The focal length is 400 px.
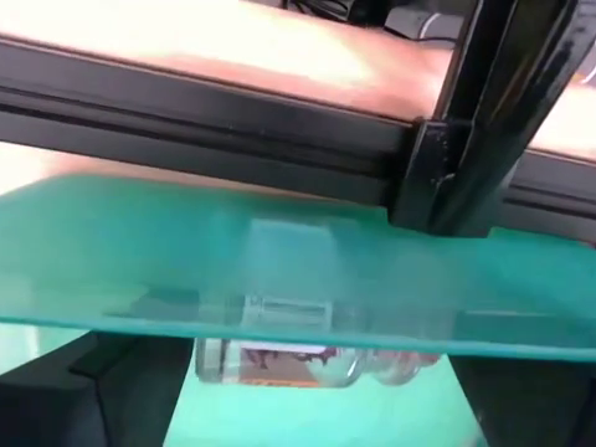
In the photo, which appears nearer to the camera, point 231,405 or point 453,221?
point 453,221

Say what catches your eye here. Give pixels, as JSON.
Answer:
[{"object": "clear jar", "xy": [291, 354]}]

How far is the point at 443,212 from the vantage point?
9.1 centimetres

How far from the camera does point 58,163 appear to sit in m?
0.10

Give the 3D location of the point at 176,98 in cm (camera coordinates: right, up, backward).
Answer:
(-2.5, 2.6, -8.1)

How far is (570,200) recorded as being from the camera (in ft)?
0.34

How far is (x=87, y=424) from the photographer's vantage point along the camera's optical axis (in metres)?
0.05

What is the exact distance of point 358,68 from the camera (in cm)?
9.3

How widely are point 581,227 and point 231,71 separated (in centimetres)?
9.6

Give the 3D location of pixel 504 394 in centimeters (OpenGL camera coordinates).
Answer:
(4.0, -3.3, -8.0)

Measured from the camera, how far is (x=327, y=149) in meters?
0.09

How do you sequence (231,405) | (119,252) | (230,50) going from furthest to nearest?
(231,405) → (230,50) → (119,252)

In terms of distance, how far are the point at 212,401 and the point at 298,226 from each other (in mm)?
90

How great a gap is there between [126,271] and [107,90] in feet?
0.13

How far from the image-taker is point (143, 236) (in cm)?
7.3

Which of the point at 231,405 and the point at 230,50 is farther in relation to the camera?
the point at 231,405

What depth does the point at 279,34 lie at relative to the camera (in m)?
0.09
